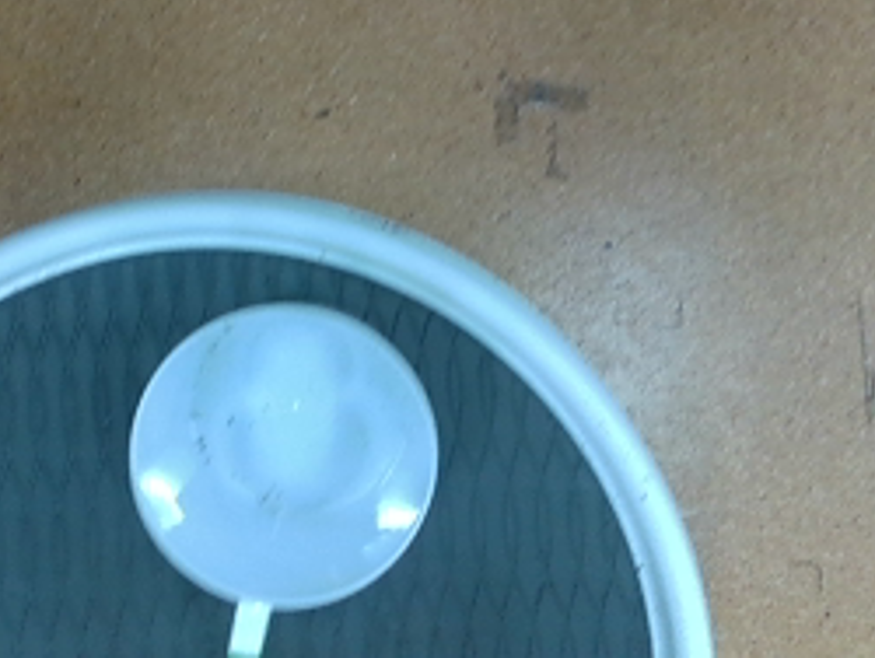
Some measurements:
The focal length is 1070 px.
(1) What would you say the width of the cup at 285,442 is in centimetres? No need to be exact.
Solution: I'd estimate 7 cm.
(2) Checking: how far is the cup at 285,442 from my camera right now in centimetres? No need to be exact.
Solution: 32 cm or so.
